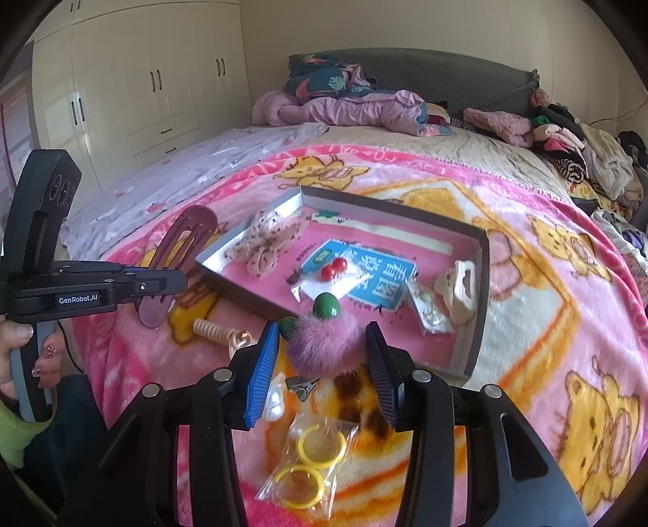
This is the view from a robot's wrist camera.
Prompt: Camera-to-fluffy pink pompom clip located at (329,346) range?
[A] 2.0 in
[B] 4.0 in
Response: [B]

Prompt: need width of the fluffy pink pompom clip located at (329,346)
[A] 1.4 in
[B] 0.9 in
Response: [A]

